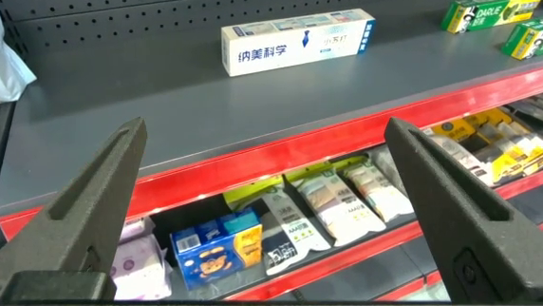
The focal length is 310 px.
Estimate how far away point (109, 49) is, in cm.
49.6
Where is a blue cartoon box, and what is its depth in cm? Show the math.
Position in the image: (216, 245)
Opposite edges: (178, 262), (261, 234)
Size in the image = √((261 - 178)² + (262 - 234)²) = 88 px
Actual size ≈ 15.8 cm
Distance = focal length · actual size / size in the image = 310 · 15.8 / 88 = 55.7 cm
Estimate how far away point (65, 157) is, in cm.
32.5
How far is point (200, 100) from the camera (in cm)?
39.2
